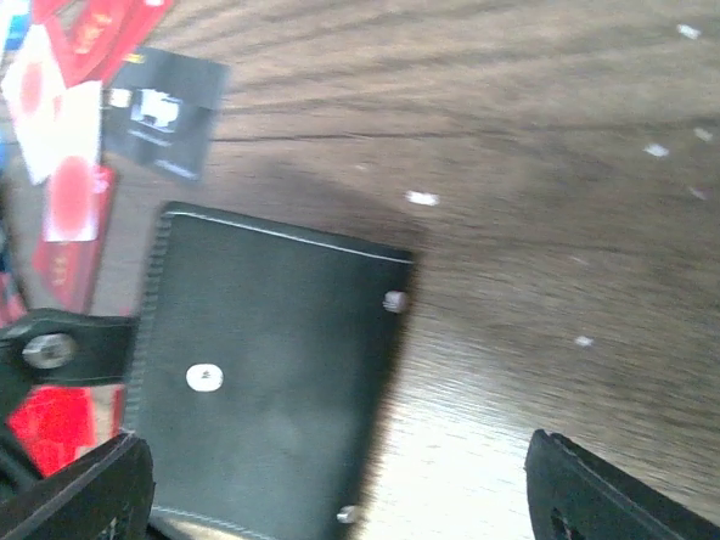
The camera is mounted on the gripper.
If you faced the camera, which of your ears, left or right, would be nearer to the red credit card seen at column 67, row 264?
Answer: Right
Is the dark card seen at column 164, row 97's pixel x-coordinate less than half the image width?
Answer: Yes
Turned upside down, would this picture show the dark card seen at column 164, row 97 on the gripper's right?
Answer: Yes
